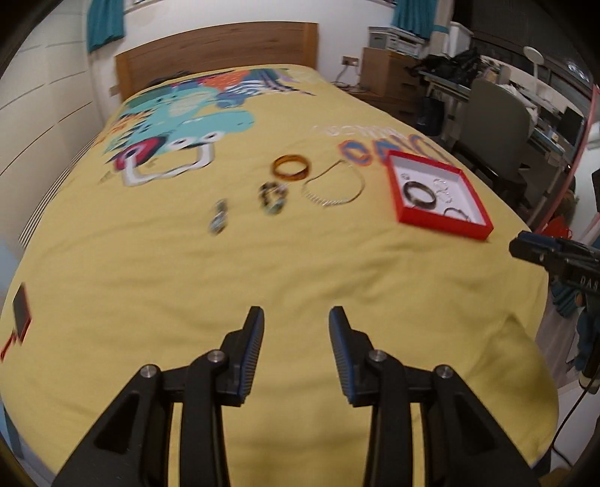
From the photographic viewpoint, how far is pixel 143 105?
35.46 inches

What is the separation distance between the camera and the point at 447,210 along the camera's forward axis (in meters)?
0.381

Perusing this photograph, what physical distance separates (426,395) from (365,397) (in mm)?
24

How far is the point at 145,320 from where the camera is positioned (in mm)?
237

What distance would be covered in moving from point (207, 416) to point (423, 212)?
0.376m

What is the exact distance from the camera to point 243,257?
0.300 m

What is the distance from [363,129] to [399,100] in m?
1.402

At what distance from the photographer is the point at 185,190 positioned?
38.5cm

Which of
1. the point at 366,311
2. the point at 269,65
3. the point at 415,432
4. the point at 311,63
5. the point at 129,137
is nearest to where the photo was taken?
the point at 415,432

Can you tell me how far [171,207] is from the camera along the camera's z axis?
1.169 ft

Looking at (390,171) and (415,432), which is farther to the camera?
(390,171)

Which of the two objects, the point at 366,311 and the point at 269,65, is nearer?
the point at 366,311

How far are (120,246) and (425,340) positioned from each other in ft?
1.517

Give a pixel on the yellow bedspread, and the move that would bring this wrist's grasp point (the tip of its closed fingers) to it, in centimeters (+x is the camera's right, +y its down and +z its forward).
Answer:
[261,269], offset (-4.4, -1.3, 15.9)

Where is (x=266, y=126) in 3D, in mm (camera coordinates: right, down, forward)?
(-86, -360, 582)

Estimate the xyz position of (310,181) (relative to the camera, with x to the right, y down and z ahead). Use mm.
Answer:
(25, -127, 401)

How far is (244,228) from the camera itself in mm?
331

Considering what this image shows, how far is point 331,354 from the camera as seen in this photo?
0.731 ft
